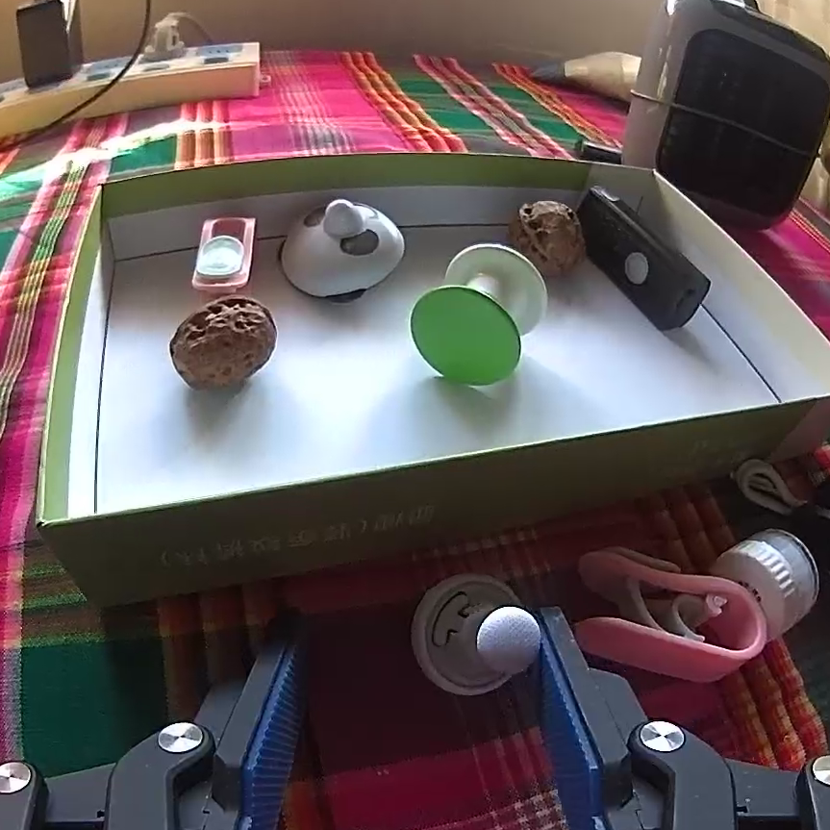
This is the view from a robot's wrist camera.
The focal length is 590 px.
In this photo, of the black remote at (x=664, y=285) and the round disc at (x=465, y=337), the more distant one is the black remote.
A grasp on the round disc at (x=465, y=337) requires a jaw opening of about 33 millimeters.
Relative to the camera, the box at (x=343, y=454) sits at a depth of 156 millimeters.
